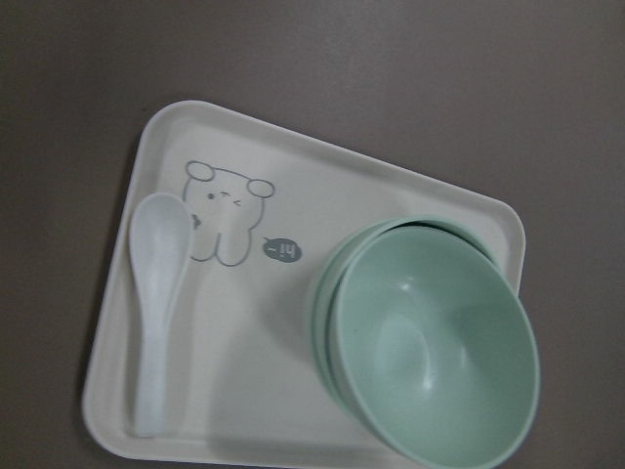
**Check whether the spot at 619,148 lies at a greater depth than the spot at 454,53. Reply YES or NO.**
YES

